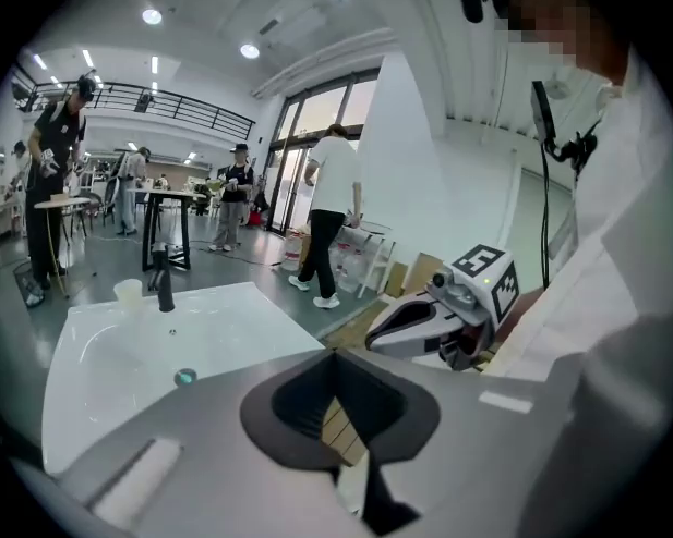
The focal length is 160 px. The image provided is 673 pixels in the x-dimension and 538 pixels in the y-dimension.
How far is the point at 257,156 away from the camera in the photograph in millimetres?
3941

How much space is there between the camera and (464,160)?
5.120ft

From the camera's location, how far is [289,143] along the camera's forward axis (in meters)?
3.535

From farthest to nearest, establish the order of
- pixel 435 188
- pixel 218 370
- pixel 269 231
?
pixel 269 231 → pixel 435 188 → pixel 218 370

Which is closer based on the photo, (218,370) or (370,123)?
(218,370)

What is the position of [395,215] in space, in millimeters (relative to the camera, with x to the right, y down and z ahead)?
(820, -755, 2165)

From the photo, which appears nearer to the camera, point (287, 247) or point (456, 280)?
point (456, 280)

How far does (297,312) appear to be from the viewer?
1344mm

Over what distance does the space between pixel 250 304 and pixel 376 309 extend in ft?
5.440

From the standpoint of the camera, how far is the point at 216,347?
0.305 metres

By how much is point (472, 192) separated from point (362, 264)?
1665mm

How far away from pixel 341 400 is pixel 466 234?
2.300m

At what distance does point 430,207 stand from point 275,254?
233.7cm

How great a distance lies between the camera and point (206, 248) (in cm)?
188.9

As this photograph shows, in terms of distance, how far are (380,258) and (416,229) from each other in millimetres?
647

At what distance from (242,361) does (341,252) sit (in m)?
1.839

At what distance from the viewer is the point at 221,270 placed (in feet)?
5.072

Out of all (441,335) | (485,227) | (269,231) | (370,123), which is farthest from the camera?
(269,231)

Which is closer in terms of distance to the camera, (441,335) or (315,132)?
(441,335)

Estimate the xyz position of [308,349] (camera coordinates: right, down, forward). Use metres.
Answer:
(-0.069, 0.197, 0.376)

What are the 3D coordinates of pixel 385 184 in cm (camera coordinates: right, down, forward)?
(71.0, -122.8, 218.4)

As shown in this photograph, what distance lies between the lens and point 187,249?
124.9cm

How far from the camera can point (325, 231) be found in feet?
4.381
